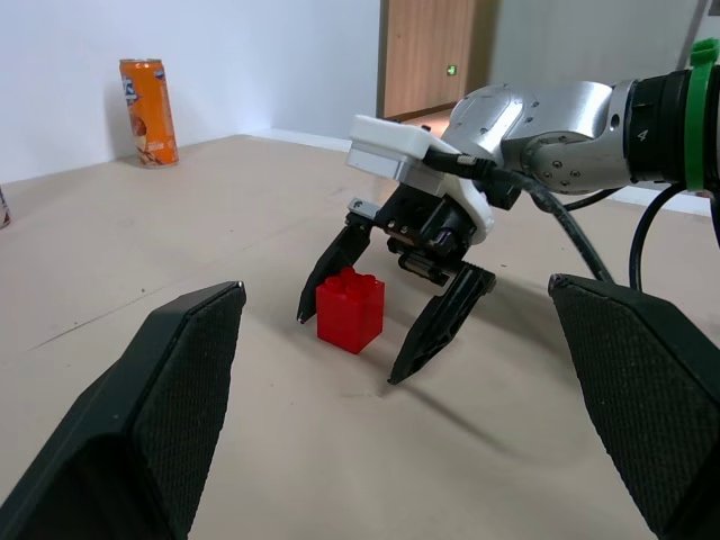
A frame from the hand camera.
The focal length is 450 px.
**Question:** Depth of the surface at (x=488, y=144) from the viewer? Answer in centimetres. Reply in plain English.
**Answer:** Seen from the camera, the surface at (x=488, y=144) lies at a depth of 25.9 cm.

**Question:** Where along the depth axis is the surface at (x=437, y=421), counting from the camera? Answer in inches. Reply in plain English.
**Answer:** From the lens, the surface at (x=437, y=421) is about 8.9 in away.

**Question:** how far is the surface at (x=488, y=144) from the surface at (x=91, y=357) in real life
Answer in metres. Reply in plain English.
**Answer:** The distance separating the surface at (x=91, y=357) and the surface at (x=488, y=144) is roughly 0.277 m.

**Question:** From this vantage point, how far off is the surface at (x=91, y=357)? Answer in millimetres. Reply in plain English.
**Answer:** From the lens, the surface at (x=91, y=357) is about 275 mm away.

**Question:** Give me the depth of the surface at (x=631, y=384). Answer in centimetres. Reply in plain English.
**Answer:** The surface at (x=631, y=384) lies at roughly 7.3 cm from the camera.

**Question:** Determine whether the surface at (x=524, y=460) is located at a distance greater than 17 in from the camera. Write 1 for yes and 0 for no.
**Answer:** 0

